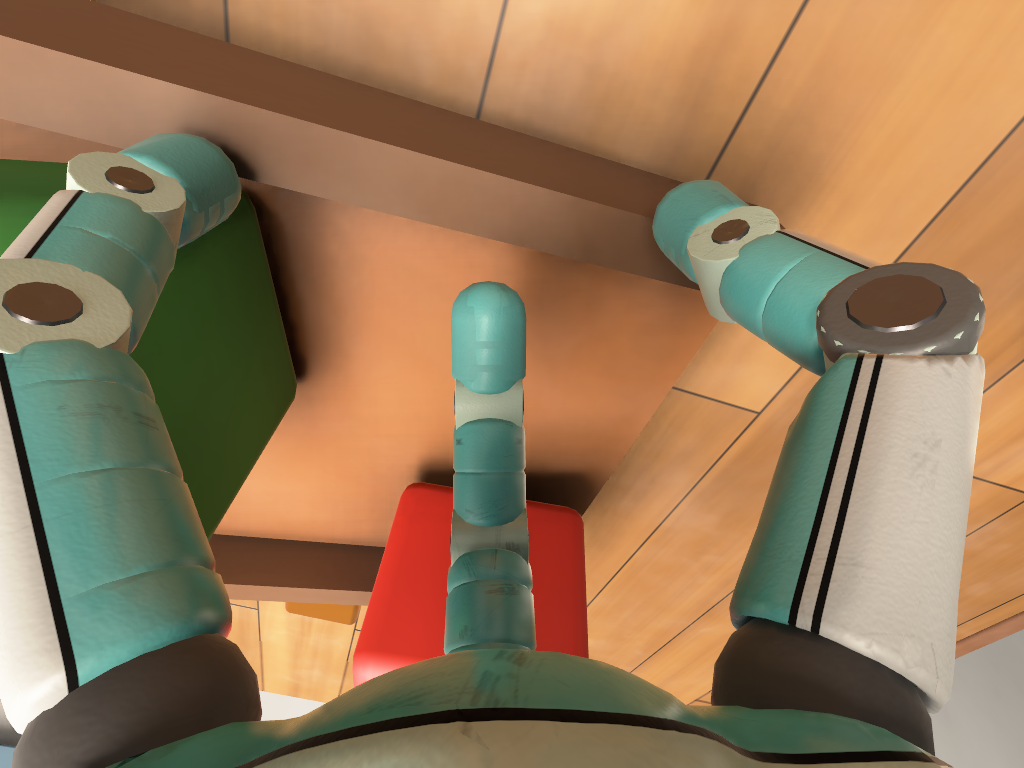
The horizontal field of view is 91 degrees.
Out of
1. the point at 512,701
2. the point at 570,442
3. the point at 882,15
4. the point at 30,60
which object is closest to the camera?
the point at 512,701

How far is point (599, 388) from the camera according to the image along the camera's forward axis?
0.672 ft

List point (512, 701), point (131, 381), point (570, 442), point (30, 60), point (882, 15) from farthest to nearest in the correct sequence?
point (570, 442), point (882, 15), point (30, 60), point (131, 381), point (512, 701)

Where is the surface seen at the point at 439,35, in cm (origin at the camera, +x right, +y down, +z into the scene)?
(-2.2, -10.5, 15.2)

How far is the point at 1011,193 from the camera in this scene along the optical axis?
16.9 centimetres

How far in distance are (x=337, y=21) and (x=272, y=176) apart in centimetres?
7.2

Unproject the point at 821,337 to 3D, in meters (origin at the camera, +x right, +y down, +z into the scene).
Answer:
(0.044, -0.007, 0.071)

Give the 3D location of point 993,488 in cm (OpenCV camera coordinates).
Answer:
(24.8, 5.4, 26.0)

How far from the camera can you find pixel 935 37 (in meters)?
0.144

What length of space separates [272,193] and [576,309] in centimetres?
10.0

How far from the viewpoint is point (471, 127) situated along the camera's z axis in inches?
5.48

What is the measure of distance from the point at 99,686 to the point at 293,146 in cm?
10.4

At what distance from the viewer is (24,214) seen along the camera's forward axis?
0.109 metres

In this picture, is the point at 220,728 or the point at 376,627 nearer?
the point at 220,728

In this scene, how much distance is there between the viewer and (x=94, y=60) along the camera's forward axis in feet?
0.321

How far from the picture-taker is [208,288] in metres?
0.122

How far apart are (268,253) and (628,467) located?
0.652 ft

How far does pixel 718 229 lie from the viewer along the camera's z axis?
0.096 m

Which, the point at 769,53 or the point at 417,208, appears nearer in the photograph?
the point at 417,208

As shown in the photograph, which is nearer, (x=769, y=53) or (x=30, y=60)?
(x=30, y=60)

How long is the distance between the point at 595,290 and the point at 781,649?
13.6 cm

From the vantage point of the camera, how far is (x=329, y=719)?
0.031 m

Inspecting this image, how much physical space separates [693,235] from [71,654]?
4.17 inches
